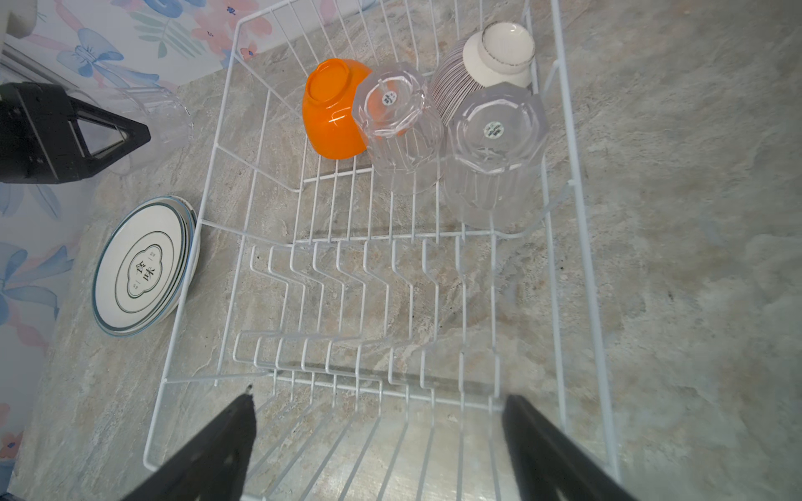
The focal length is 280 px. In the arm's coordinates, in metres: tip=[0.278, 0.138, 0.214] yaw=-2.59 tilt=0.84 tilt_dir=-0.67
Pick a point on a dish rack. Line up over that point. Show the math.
Dish rack: pixel (369, 338)
Where the gripper would land: (449, 369)
Offset right in the image ≈ -0.085 m
Offset up in the image ≈ 0.029 m
Image right, in the arm's axes = (cos(yaw), sin(yaw)) = (cos(-2.59), sin(-2.59)) = (-0.852, -0.524)
Image up, in the arm's axes = (-sin(yaw), cos(yaw)) = (0.524, -0.852)
Move = offset right × image right + offset up × image up = -0.085 × (-0.852, -0.524) + 0.029 × (0.524, -0.852) = (0.088, 0.020) m
Target = tip + move = (0.278, 0.138) + (0.088, 0.020) = (0.366, 0.158) m
Distance to move = √(0.088² + 0.020²) = 0.090 m
Lined up to begin with (within 0.02 m)? 0.090 ≥ 0.02, so no
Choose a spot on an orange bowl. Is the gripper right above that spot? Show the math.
Orange bowl: pixel (332, 131)
Where the gripper would land: (449, 369)
Offset right in the image ≈ -0.106 m
Offset up in the image ≈ 0.242 m
Image right, in the arm's axes = (cos(yaw), sin(yaw)) = (cos(-2.59), sin(-2.59)) = (-0.852, -0.524)
Image up, in the arm's axes = (-sin(yaw), cos(yaw)) = (0.524, -0.852)
Move = offset right × image right + offset up × image up = -0.106 × (-0.852, -0.524) + 0.242 × (0.524, -0.852) = (0.217, -0.151) m
Target = tip + move = (0.278, 0.138) + (0.217, -0.151) = (0.495, -0.013) m
Distance to move = √(0.217² + (-0.151)²) = 0.264 m
Lined up (within 0.02 m)? 0.264 ≥ 0.02, so no
